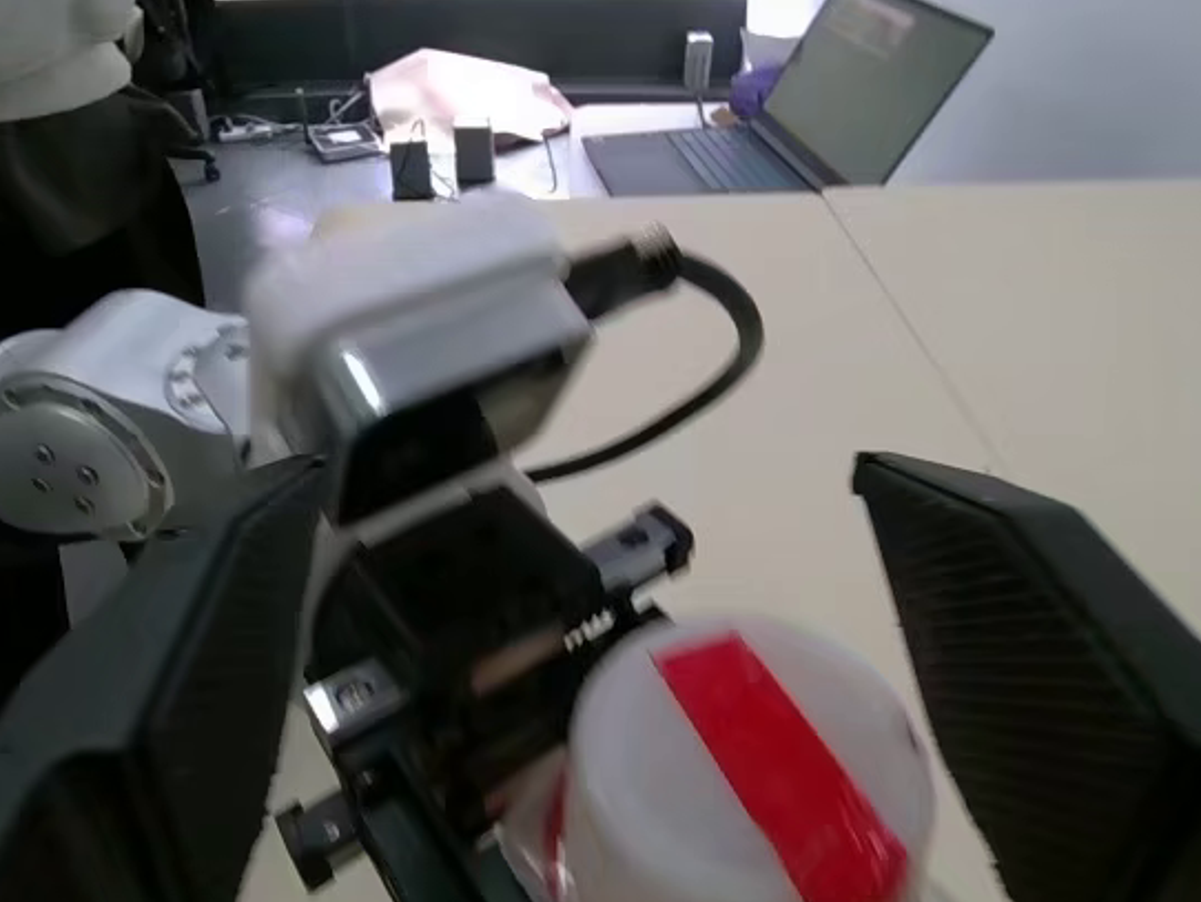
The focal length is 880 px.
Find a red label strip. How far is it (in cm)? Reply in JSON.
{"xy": [843, 858], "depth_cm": 8.4}
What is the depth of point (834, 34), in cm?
100.8
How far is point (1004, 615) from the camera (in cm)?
7.5
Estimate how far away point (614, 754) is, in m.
0.094
